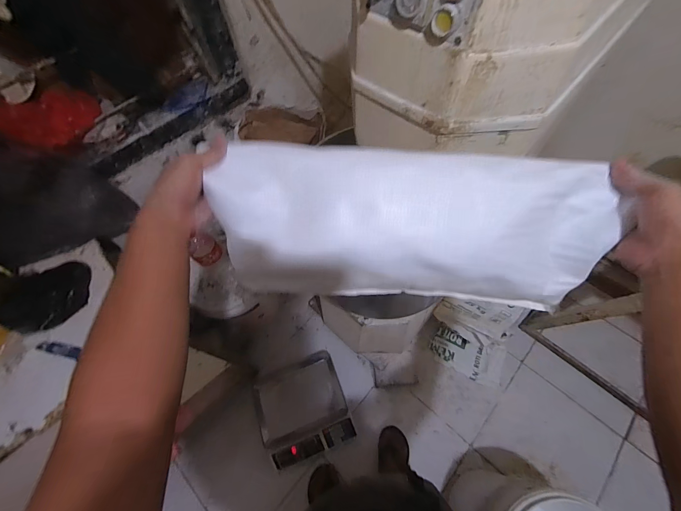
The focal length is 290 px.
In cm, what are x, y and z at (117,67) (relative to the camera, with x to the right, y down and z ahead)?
(-54.2, -45.5, 70.9)

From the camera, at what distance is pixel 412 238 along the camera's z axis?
0.318m

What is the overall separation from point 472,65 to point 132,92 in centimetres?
84.4

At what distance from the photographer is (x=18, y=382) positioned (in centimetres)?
61.4

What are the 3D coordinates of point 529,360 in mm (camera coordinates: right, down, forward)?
(810, 449, 1255)

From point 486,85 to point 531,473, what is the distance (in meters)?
1.395

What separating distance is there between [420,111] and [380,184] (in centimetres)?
20.5

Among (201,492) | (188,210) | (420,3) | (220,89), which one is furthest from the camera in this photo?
(201,492)

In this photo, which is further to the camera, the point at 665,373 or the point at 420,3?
the point at 420,3

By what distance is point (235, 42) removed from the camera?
80.6 cm

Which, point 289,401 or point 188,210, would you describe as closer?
point 188,210

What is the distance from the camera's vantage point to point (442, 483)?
106.7cm

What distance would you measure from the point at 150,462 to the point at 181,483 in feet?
4.008

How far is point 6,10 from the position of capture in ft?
1.677

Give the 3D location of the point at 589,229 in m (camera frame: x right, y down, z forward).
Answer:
(0.288, -0.031, 0.338)

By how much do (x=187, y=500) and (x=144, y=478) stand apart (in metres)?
1.247

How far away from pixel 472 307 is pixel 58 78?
4.705 ft

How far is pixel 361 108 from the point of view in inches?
20.65

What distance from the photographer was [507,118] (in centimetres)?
42.3

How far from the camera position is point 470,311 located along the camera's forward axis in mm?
1158

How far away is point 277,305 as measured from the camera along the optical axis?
4.485ft

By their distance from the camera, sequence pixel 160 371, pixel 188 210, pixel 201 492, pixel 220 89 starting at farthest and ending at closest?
pixel 201 492, pixel 220 89, pixel 188 210, pixel 160 371
